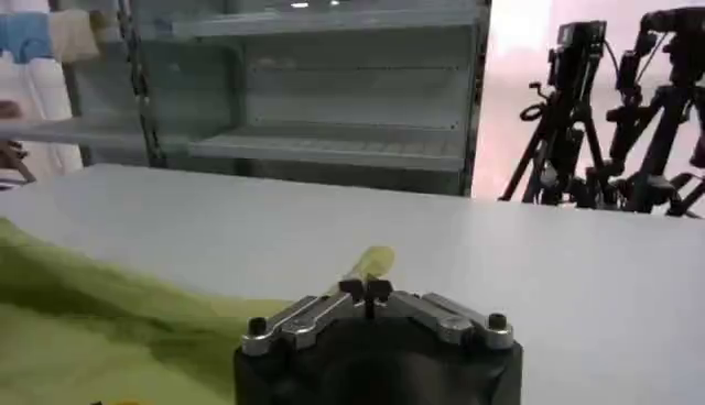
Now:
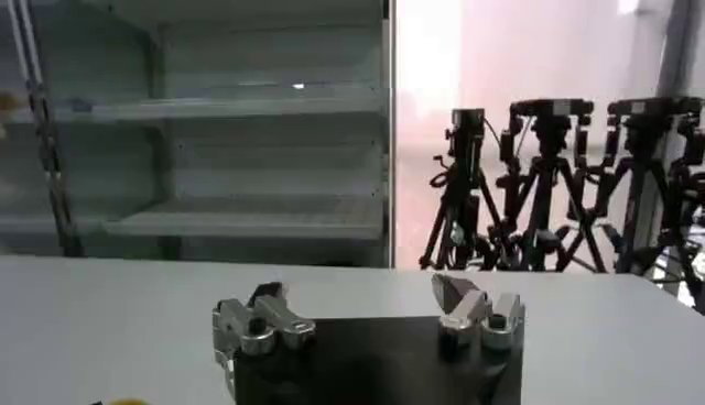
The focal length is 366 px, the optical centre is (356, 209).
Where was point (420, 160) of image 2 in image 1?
[507, 92]
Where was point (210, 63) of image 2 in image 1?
out of view
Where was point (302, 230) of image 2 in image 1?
[377, 159]
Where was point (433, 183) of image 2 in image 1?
[524, 116]
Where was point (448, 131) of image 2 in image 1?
[553, 52]
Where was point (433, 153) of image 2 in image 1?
[529, 80]
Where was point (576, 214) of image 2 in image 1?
[702, 159]
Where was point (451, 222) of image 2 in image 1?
[542, 162]
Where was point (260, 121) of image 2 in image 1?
[336, 42]
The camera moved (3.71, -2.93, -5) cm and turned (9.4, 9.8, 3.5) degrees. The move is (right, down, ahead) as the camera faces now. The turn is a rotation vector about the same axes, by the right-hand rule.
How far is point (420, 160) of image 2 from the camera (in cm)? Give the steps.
Same point in image 1: (507, 92)
Lens distortion: small
Corrected for the turn = (507, 92) rotated by (-9.4, -9.8, -3.5) degrees = (429, 153)
Shift in x = 429 - 420 = 9 px, too small to triangulate
Estimated depth ≈ 139.0 cm
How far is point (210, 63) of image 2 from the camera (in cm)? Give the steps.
Same point in image 1: out of view, so can't triangulate
Estimated depth ≈ 140.5 cm
